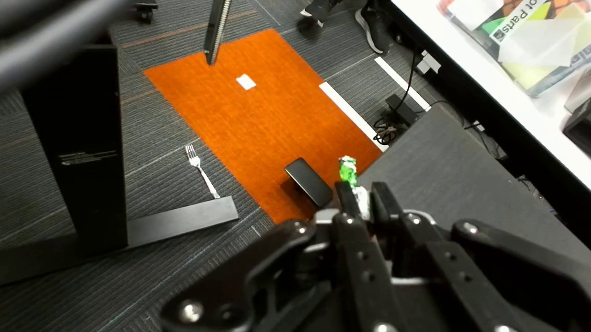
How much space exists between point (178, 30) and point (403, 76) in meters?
1.04

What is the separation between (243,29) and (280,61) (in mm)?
203

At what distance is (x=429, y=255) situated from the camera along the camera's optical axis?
0.322 feet

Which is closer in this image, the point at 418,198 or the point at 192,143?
the point at 418,198

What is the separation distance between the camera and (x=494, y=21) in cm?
55.7

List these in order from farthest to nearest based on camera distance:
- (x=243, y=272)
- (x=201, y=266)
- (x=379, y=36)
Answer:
(x=379, y=36)
(x=201, y=266)
(x=243, y=272)

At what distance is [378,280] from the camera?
88 mm

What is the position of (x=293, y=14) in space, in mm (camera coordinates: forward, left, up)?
(1563, 20, 700)

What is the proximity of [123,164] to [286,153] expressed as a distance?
715mm

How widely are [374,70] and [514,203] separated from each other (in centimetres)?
143.9

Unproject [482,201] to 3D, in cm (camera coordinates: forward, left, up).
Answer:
(23.0, -12.5, -2.4)

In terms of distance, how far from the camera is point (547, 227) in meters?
0.24

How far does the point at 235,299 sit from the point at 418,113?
1.55 metres

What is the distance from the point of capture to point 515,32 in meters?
0.54

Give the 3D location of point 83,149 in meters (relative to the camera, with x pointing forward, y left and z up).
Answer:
(0.405, 0.256, 0.020)

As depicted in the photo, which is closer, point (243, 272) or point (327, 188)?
point (243, 272)

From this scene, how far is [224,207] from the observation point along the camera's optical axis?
0.90 meters

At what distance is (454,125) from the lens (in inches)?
10.35

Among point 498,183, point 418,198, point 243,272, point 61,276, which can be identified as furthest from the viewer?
point 61,276

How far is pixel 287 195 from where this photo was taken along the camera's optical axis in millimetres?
1071

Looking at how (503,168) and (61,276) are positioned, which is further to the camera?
(61,276)

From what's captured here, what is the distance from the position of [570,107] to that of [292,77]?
3.088 ft

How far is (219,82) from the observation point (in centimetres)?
118.9
